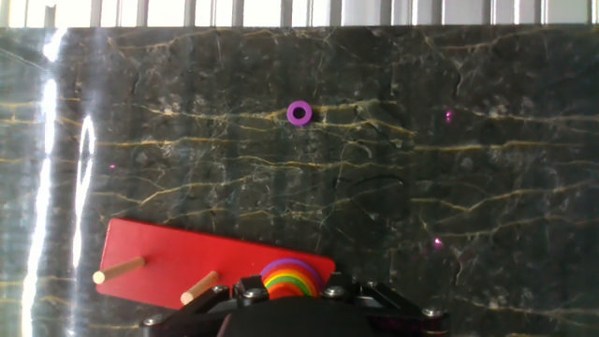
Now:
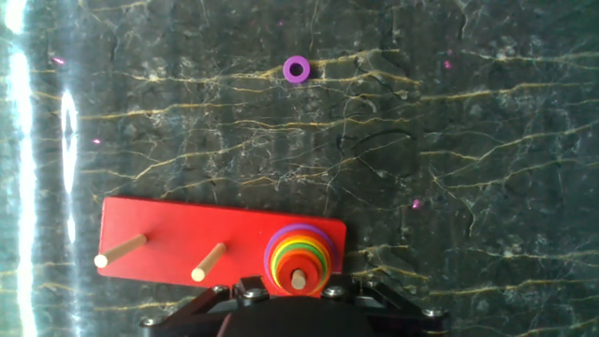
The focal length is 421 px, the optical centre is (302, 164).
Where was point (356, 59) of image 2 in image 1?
[355, 107]
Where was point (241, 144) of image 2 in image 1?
[243, 178]
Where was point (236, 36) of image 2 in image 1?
[246, 79]
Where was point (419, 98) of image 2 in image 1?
[413, 148]
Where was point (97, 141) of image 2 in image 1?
[112, 166]
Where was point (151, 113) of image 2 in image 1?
[162, 144]
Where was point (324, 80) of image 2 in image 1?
[324, 124]
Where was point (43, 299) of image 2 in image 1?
[42, 311]
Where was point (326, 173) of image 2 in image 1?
[320, 212]
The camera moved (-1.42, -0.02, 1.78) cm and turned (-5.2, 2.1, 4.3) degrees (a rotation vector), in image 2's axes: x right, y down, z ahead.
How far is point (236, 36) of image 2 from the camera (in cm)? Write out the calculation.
Match in image 1: (246, 79)
Lens distortion: small
With the camera's turn undone = (246, 79) rotated by (5.2, -2.1, -4.3) degrees = (221, 43)
Parallax in x = 221 - 236 = -15 px
Pixels from centre = 221 - 302 = -81 px
Depth = (focal length * move right - pixels from centre * move ahead) / parallax = (421 * (-1.42) - (-81) * 1.78) / (-15) = (-597.82 - (-144.18)) / (-15) = -453.64 / (-15) = 30.2 cm
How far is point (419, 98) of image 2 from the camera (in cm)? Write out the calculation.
Match in image 1: (413, 148)
Lens distortion: small
With the camera's turn undone = (413, 148) rotated by (5.2, -2.1, -4.3) degrees = (395, 102)
Parallax in x = 395 - 419 = -24 px
Pixels from centre = 395 - 302 = 93 px
Depth = (focal length * move right - pixels from centre * move ahead) / parallax = (421 * (-1.42) - 93 * 1.78) / (-24) = (-597.82 - 165.54) / (-24) = -763.36 / (-24) = 31.8 cm
